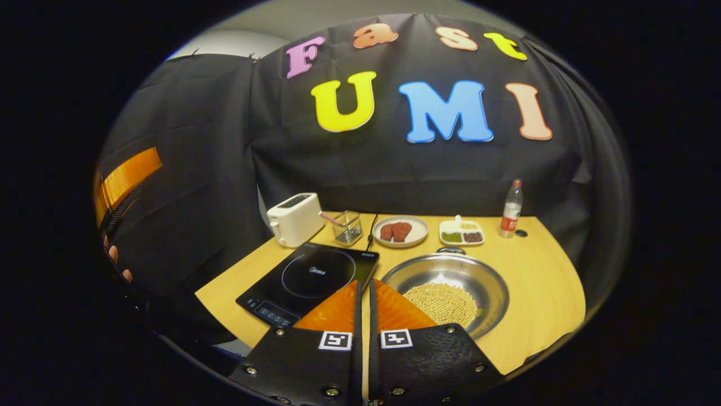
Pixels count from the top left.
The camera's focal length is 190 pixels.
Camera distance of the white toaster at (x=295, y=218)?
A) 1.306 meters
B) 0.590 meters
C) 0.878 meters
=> B)
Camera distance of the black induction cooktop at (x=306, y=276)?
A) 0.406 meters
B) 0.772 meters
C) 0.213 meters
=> A)
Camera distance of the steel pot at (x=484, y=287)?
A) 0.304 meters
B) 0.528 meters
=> A)
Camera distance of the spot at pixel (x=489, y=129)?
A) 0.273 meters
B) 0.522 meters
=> B)
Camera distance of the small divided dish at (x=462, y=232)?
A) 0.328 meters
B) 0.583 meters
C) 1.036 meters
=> B)
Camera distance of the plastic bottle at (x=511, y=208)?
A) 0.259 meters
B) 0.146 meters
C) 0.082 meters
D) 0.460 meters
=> D)
